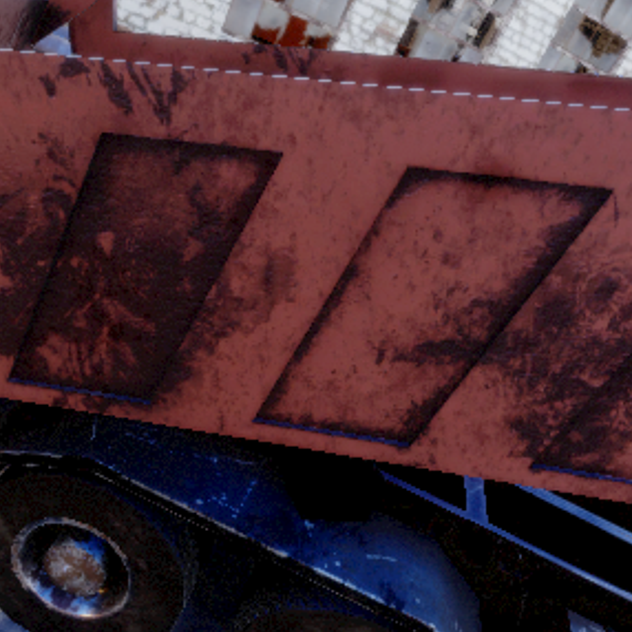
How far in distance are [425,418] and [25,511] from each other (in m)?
2.20

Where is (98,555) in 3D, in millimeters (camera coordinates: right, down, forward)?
(-1185, 1307, 3702)

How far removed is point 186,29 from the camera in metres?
16.4

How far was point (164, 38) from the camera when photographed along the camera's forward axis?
5.43m

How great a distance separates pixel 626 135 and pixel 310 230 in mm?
1094

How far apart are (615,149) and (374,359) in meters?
1.12

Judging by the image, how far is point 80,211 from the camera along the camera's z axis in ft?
9.18

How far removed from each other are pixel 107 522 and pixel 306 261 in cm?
186

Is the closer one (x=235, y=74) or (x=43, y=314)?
(x=235, y=74)

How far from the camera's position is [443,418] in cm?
285

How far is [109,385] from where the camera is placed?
3.07 m

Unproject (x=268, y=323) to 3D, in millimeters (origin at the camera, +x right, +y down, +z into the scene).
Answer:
(-194, 39, 2814)

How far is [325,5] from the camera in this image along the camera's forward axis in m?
56.6

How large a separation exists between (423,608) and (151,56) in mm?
4366

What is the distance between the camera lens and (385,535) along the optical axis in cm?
388

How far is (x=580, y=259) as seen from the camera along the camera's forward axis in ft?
8.36

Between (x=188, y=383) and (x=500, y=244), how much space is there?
1368mm

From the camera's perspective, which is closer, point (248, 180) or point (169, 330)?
point (248, 180)

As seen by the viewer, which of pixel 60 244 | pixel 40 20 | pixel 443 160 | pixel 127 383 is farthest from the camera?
pixel 40 20

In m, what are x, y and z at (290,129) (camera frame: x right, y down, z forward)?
(-0.09, -0.65, 2.54)

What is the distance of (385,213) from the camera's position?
2624 millimetres

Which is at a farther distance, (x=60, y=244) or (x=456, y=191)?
(x=60, y=244)

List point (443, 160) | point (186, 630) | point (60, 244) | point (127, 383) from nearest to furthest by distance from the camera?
point (443, 160), point (60, 244), point (127, 383), point (186, 630)
